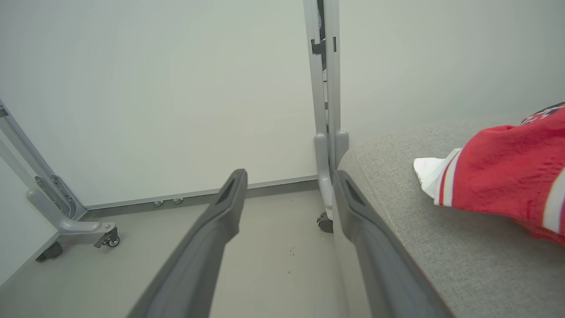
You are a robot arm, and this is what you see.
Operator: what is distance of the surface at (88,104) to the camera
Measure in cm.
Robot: 63.0 cm
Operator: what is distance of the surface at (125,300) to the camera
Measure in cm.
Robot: 56.2 cm
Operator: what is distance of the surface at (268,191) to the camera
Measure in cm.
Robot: 84.6 cm
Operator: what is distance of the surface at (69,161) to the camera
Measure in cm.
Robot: 72.8 cm
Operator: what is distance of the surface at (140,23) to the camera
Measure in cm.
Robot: 52.8 cm
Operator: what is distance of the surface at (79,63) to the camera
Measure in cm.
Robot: 57.1 cm
